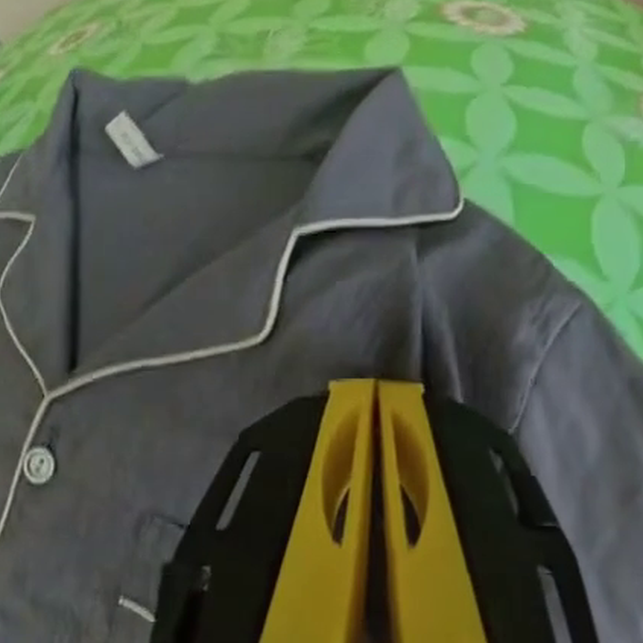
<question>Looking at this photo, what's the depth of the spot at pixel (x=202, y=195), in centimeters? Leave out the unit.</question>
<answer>25.6</answer>
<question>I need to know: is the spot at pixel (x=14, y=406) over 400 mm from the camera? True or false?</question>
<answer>false</answer>
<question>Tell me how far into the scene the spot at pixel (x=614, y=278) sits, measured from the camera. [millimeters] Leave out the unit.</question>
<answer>203</answer>
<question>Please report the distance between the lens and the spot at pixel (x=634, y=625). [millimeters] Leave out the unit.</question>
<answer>126</answer>
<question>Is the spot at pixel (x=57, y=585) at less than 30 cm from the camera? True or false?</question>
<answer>true</answer>
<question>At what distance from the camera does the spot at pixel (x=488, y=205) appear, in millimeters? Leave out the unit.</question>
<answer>230</answer>
